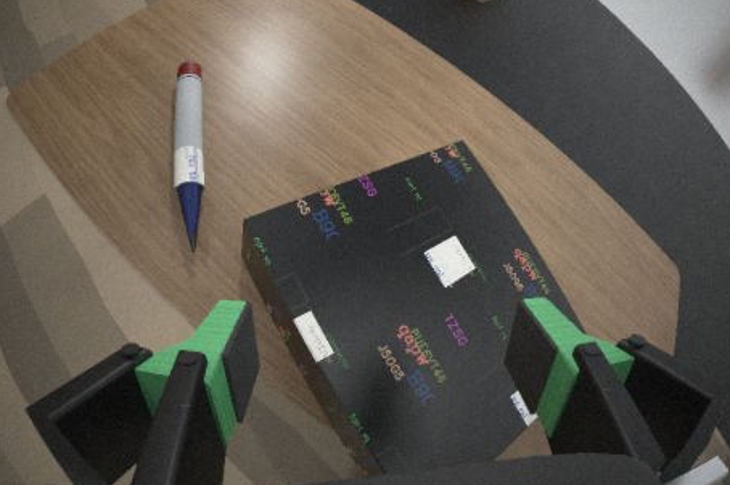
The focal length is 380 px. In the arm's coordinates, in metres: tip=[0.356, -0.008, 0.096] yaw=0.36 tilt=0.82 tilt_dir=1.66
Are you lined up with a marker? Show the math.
Marker: at (188, 146)
Spot straight below the gripper: (345, 355)
Gap right in the image ≈ -0.085 m
Gap up in the image ≈ 0.109 m
Image right, in the arm's axes = (cos(yaw), sin(yaw)) = (cos(0.36), sin(0.36)) = (0.936, 0.352)
Image up, in the arm's axes = (-sin(yaw), cos(yaw)) = (-0.352, 0.936)
Move = gap right × image right + gap up × image up = -0.085 × (0.936, 0.352) + 0.109 × (-0.352, 0.936) = (-0.118, 0.072) m
Goal = tip + move = (0.356, -0.008) + (-0.118, 0.072) = (0.238, 0.064) m
Length of the move = √((-0.118)² + 0.072²) = 0.138 m
Lined up (within 0.02 m)? 0.138 ≥ 0.02, so no
